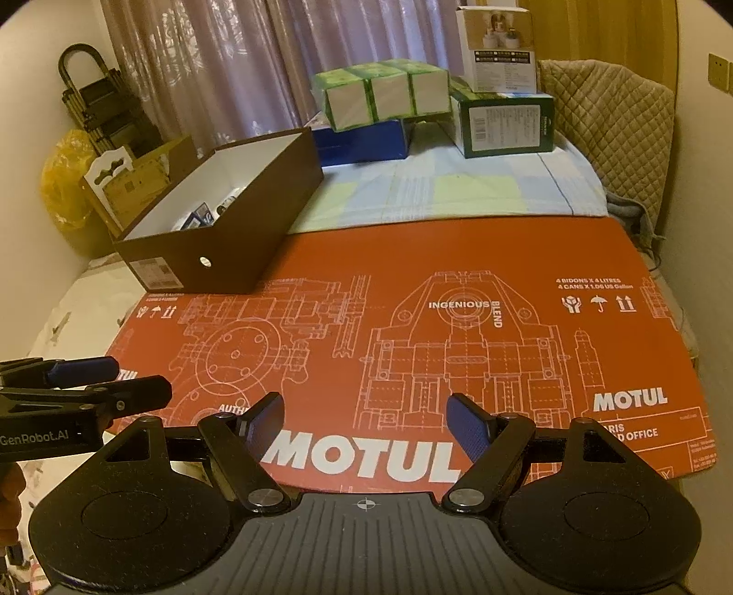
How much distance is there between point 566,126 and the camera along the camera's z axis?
2.110ft

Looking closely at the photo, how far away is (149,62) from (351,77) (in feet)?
5.629

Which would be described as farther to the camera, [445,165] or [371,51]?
[371,51]

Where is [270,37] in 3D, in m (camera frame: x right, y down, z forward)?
(-0.465, -1.361, 1.208)

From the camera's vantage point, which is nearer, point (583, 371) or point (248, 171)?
point (583, 371)

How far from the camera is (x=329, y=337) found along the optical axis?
0.379 metres

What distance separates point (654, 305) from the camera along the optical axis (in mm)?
305

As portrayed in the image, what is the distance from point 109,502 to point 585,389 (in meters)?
0.342

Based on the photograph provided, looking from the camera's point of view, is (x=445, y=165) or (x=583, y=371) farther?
(x=445, y=165)

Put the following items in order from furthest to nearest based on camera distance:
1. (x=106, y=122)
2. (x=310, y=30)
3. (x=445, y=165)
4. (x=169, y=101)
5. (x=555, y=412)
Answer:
1. (x=169, y=101)
2. (x=106, y=122)
3. (x=310, y=30)
4. (x=445, y=165)
5. (x=555, y=412)

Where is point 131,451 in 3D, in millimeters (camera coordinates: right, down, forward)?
(-59, 34, 67)

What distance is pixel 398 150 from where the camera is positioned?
25.38 inches

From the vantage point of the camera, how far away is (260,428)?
0.101 metres

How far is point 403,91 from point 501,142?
0.715ft

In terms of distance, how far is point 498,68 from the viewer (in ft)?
1.619

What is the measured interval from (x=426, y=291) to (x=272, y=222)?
0.873 ft

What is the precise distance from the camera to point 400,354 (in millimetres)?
344

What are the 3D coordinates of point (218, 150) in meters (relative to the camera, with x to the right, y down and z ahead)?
(-0.328, -0.371, 0.653)

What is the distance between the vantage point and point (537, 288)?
365 millimetres

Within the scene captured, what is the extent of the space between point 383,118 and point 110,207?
1347 mm

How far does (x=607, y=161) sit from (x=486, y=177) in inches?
18.36

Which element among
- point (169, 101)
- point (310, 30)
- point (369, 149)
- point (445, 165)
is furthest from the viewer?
point (169, 101)

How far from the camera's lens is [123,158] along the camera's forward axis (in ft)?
4.182
